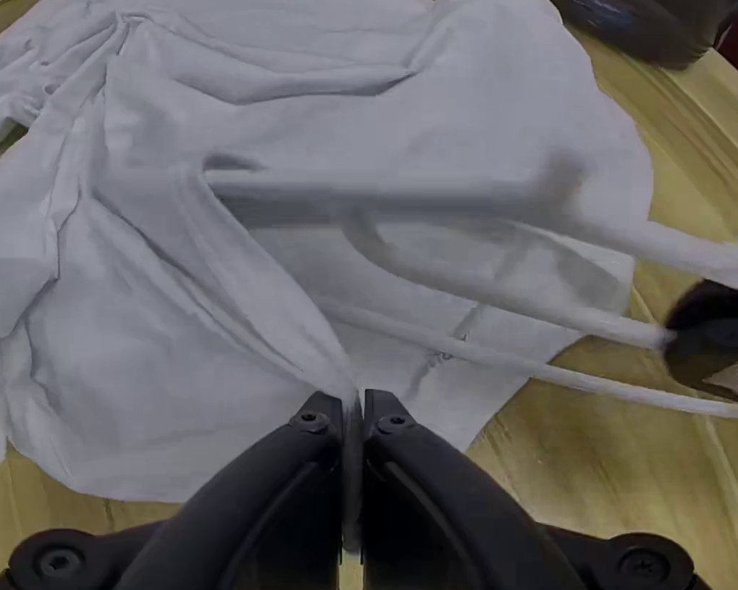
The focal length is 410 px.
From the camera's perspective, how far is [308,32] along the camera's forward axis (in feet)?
0.840

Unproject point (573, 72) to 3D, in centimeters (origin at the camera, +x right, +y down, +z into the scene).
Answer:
(13.3, -13.6, 21.6)

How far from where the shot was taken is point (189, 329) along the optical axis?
0.498 ft

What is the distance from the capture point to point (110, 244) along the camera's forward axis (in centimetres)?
15.9

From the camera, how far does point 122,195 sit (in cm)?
16.4

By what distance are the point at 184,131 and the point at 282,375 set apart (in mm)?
142

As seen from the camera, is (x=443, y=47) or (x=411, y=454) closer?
(x=411, y=454)

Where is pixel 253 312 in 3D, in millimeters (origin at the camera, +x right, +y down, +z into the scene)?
(-42, 7, 148)

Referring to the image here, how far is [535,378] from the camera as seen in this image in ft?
0.585

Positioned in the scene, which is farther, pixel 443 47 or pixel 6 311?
pixel 443 47

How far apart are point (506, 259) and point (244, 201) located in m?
0.122

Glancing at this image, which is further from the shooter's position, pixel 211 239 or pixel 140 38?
pixel 140 38

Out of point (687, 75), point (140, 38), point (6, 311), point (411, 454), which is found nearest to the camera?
point (411, 454)

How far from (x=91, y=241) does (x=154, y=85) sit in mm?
109

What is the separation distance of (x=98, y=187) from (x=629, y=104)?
39.9cm

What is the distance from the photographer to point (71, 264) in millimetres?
155

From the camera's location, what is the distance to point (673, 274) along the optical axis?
0.212 meters

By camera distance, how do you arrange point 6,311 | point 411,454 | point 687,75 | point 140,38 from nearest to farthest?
point 411,454 < point 6,311 < point 140,38 < point 687,75

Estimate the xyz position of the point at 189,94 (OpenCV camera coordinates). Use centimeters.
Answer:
(-10.6, -11.4, 20.5)

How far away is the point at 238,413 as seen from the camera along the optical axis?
0.144 metres

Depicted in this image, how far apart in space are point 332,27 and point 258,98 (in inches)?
4.16

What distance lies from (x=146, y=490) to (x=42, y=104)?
23.9 cm

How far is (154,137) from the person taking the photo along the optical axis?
18.8 centimetres
